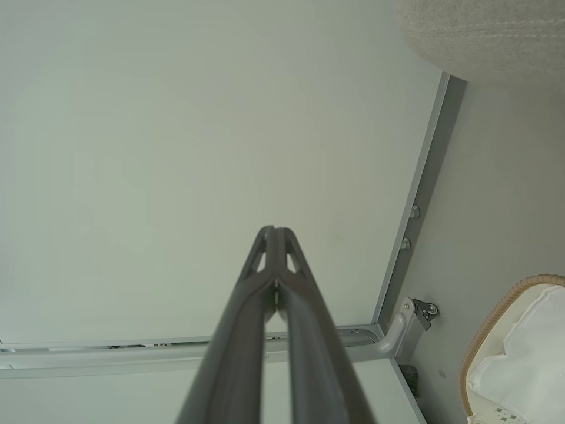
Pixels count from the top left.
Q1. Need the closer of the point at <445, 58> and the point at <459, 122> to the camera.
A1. the point at <445, 58>

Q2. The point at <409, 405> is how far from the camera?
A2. 715 millimeters

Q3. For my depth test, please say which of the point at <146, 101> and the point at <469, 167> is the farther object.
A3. the point at <469, 167>

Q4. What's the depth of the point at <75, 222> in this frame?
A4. 643 millimeters

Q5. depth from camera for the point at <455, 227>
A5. 683 millimeters

